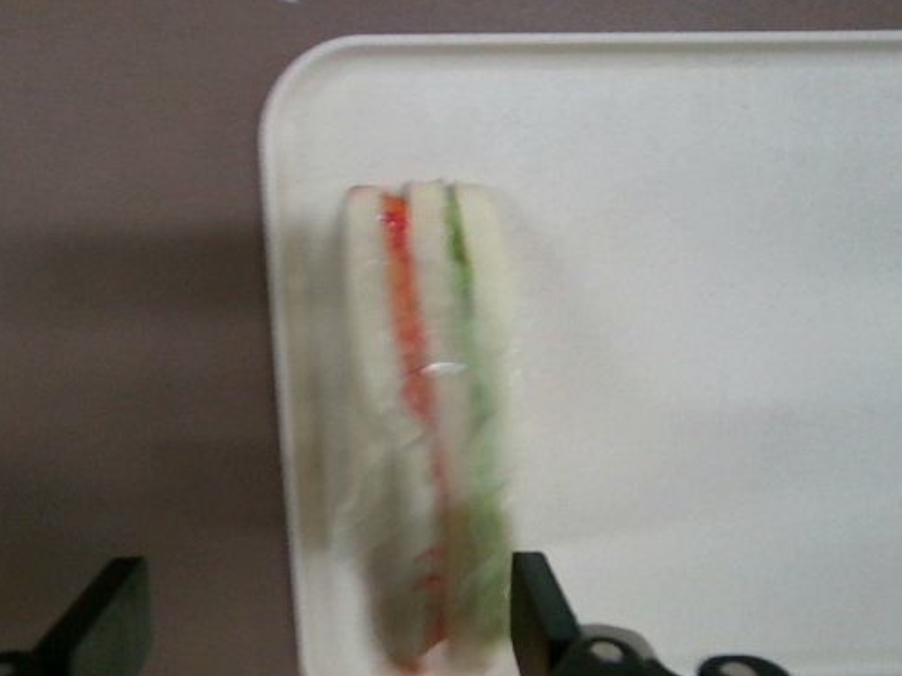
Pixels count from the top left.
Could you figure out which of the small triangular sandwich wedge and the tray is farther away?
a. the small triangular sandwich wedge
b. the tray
b.
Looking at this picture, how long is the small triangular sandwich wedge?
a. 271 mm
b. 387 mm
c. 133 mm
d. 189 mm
c.
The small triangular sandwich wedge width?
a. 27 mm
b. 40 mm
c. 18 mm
b.
